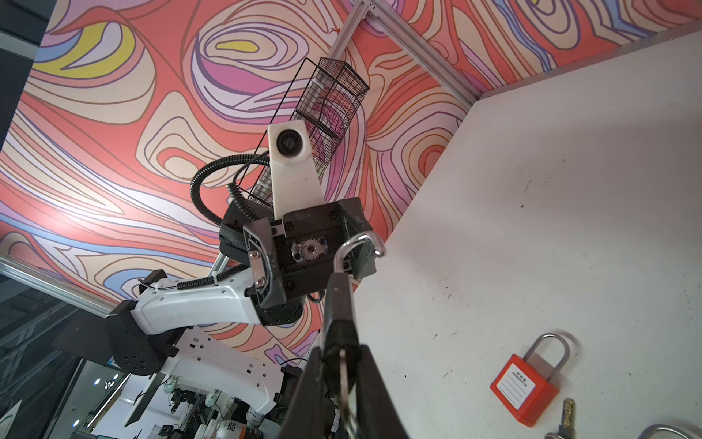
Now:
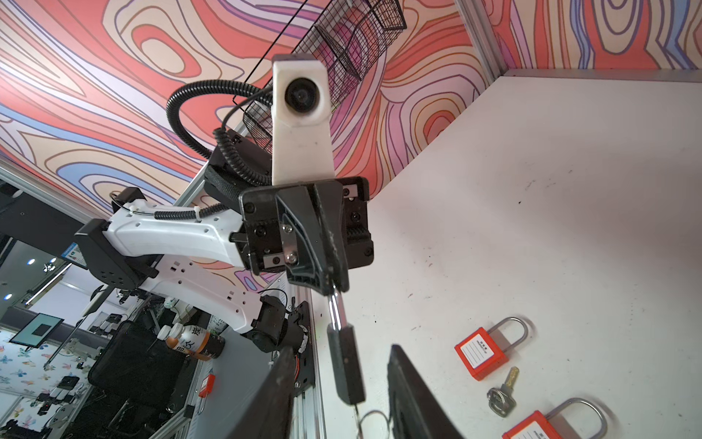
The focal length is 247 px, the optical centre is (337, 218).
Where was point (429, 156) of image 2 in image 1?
[427, 188]
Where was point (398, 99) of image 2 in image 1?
[386, 147]
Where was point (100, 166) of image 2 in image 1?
[137, 270]
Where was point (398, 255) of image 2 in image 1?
[416, 294]
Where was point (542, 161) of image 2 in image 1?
[533, 160]
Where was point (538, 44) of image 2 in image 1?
[497, 65]
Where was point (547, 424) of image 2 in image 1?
out of view
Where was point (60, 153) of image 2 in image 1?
[106, 266]
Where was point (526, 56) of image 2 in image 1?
[493, 78]
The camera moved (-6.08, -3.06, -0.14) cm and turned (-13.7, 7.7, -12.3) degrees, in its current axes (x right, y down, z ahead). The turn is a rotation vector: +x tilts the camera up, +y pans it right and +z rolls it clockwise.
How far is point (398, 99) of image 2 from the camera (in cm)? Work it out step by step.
In image 1: (386, 147)
Lens distortion: small, but non-square pixels can throw off triangulation
Depth: about 67.3 cm
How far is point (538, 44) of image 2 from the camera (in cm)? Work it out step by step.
In image 1: (497, 65)
Lens distortion: small, but non-square pixels can throw off triangulation
Depth: about 53.1 cm
